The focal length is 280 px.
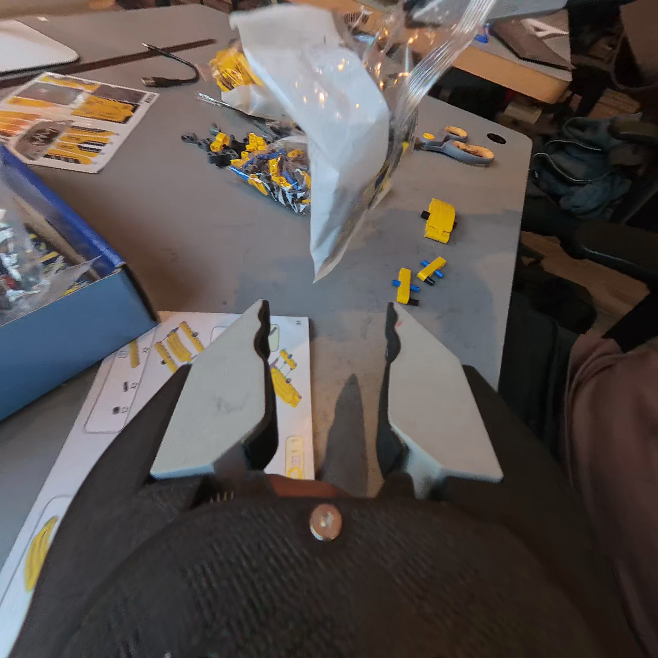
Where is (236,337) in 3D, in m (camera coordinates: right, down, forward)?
(-0.035, 0.003, 0.104)

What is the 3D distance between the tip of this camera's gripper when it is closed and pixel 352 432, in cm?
8.4

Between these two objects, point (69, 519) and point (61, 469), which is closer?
point (69, 519)

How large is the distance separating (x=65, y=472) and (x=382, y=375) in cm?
18.4

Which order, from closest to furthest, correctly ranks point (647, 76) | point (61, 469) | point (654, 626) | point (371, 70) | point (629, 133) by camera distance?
1. point (371, 70)
2. point (61, 469)
3. point (654, 626)
4. point (647, 76)
5. point (629, 133)

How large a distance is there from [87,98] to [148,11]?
37.6cm

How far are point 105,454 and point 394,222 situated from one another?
0.995 feet

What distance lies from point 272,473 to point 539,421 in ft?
0.953

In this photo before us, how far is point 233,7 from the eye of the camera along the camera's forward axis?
2745 mm

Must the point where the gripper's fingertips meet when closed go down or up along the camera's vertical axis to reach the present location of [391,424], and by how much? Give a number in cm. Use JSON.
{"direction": "down", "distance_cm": 4.0}

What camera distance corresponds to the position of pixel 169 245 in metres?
0.227

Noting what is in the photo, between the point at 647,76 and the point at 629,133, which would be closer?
the point at 647,76

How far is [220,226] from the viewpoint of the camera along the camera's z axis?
0.820 feet

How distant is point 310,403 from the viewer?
6.98 inches

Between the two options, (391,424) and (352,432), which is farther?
(352,432)

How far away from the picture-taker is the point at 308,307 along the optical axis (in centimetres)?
21.9

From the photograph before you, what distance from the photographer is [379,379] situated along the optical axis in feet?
0.644

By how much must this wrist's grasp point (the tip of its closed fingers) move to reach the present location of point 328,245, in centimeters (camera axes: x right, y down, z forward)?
(0.0, -3.0, -0.3)

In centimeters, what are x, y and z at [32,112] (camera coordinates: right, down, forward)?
(-31.1, -22.7, 28.9)

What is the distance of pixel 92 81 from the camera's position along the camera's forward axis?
1.128 ft

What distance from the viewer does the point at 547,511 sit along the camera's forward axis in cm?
5.5

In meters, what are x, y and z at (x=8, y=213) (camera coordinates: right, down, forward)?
(-0.150, -0.054, 0.129)

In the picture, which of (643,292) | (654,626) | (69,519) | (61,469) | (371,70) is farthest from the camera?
(643,292)

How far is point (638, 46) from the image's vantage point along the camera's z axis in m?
0.206

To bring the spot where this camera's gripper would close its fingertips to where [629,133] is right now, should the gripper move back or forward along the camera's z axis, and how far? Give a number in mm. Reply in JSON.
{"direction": "forward", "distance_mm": 451}

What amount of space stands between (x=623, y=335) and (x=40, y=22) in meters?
1.000

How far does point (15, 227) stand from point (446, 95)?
0.770 meters
